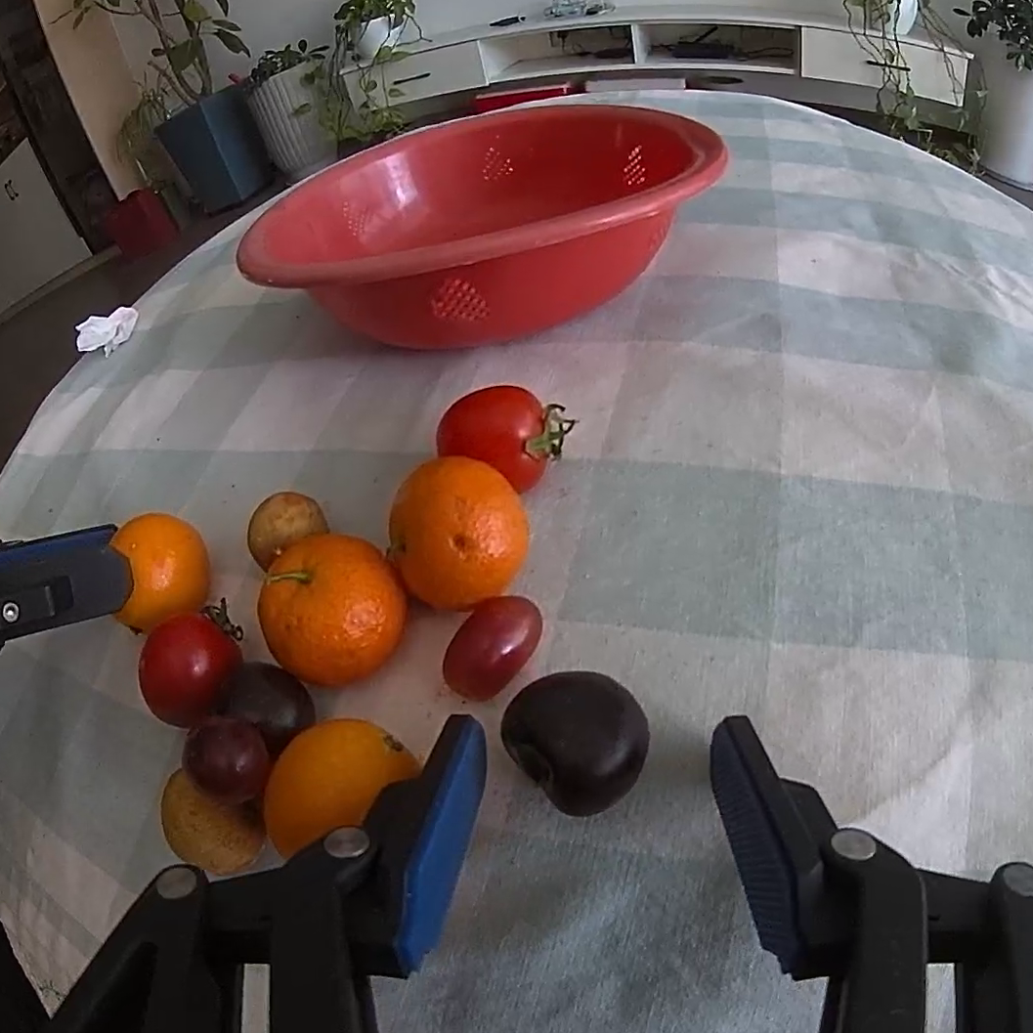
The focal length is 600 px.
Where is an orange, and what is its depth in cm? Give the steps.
Position in the image: (457, 524)
Endpoints: (458, 456), (458, 609)
Apparent size = 609 − 456 = 153 px
Actual size ≈ 3.6 cm
Depth = focal length × actual size / apparent size = 600 × 3.6 / 153 = 14.1 cm
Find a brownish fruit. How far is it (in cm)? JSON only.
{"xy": [289, 515], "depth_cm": 14.9}
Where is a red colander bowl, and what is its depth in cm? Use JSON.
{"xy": [376, 241], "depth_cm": 24.5}
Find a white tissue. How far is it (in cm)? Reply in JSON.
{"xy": [105, 330], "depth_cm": 27.2}
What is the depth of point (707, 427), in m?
0.177
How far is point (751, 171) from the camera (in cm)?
28.2
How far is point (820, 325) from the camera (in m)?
0.198
